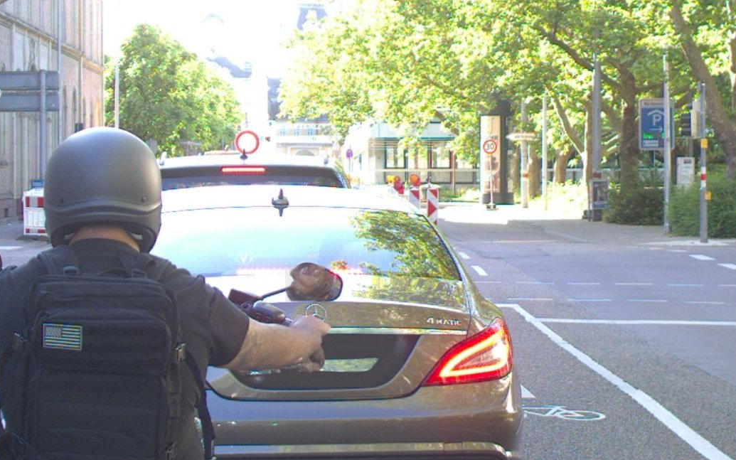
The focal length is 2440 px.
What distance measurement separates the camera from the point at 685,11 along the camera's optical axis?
5618 centimetres

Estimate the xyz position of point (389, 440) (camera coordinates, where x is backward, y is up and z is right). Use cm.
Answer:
(-907, -78, 8)

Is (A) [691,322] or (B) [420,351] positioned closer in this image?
(B) [420,351]

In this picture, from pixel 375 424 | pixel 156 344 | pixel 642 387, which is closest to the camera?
pixel 156 344

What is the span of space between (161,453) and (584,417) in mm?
10238

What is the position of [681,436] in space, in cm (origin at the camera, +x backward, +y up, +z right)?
(-1413, -118, 181)

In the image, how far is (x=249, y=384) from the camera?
17.3 ft

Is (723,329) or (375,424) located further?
(723,329)

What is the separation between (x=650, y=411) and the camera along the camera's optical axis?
15.5 m

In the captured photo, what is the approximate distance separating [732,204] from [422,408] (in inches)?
1861

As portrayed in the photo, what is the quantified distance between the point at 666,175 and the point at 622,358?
5169cm

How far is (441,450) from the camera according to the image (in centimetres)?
915

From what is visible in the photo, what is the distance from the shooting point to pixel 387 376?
9.20 meters

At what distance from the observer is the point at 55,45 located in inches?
2963

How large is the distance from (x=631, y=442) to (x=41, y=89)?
5204 cm

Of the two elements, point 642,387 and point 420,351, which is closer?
point 420,351

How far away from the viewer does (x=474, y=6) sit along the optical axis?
75638 mm

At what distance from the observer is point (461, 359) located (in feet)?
30.3

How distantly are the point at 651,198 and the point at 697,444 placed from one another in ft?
191

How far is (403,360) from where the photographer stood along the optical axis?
9.11 m

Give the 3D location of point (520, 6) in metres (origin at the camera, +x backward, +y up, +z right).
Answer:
(-73.68, 6.73, 4.60)

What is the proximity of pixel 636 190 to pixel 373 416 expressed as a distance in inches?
2488

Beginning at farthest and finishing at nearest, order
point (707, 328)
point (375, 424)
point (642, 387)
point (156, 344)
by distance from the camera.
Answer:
point (707, 328), point (642, 387), point (375, 424), point (156, 344)
